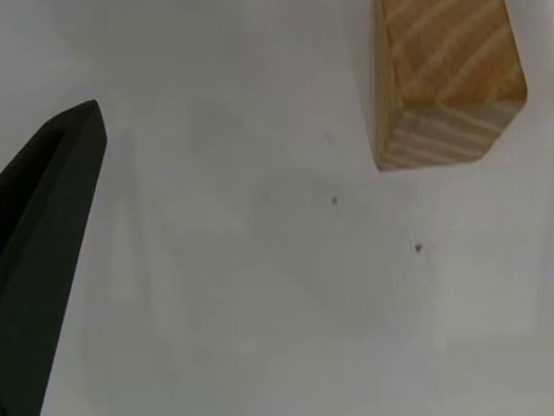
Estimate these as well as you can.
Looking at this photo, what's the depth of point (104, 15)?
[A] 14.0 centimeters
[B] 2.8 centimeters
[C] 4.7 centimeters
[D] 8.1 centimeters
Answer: A
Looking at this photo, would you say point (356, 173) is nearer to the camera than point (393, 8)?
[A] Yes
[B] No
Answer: B
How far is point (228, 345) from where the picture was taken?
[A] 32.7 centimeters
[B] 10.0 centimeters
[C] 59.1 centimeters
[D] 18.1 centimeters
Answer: D
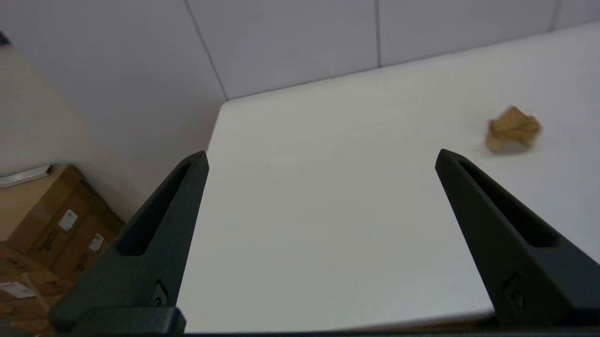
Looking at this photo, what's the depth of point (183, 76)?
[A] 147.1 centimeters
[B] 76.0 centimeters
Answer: B
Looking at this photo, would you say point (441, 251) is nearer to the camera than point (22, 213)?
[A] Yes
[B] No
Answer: A
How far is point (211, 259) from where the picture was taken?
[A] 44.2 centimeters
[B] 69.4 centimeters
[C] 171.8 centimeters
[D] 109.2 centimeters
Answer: A
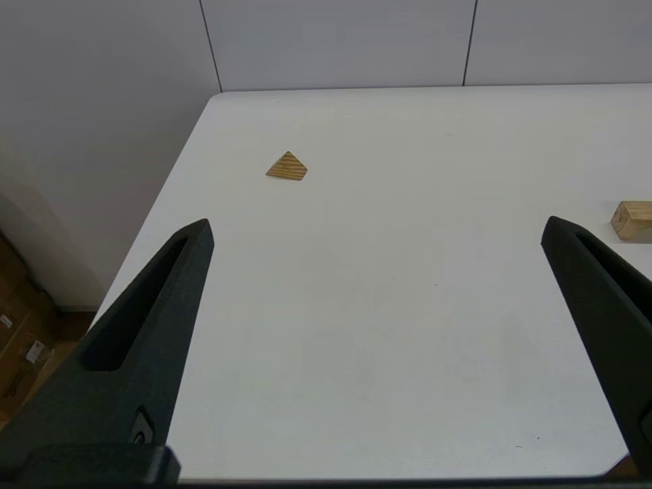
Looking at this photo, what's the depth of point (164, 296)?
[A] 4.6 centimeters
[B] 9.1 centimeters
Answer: B
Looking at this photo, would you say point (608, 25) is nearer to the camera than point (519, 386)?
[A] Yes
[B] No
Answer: B
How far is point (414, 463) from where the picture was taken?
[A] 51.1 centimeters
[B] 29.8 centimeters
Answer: B
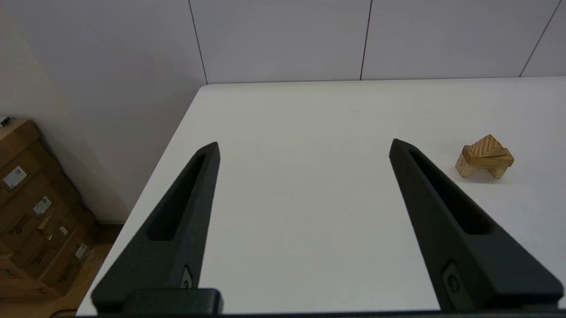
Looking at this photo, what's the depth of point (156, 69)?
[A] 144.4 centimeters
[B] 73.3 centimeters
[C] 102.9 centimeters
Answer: B
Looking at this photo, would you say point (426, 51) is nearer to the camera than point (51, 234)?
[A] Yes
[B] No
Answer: A
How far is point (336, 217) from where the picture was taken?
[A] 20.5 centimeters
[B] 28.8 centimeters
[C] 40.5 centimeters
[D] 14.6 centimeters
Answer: C
